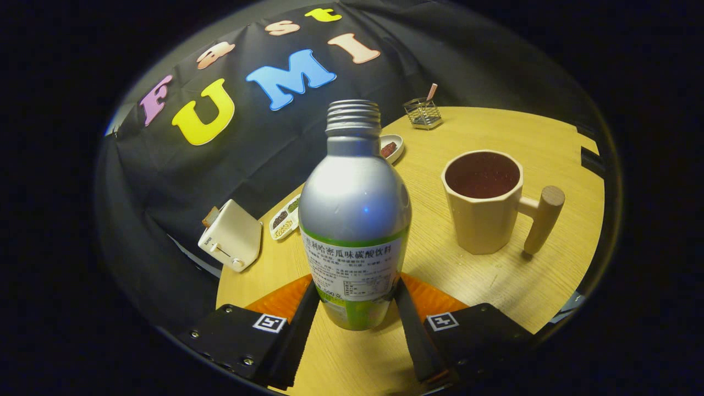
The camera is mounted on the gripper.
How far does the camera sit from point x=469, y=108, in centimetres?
Depth: 52.6 centimetres.
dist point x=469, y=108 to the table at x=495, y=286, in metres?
Best guess: 0.748 metres.
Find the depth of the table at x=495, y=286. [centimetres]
About 14.0 centimetres from the camera.
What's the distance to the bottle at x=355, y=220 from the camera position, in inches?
That's 3.0 inches.
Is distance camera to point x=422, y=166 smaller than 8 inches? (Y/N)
N
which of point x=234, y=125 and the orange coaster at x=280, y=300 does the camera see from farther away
My answer is point x=234, y=125.
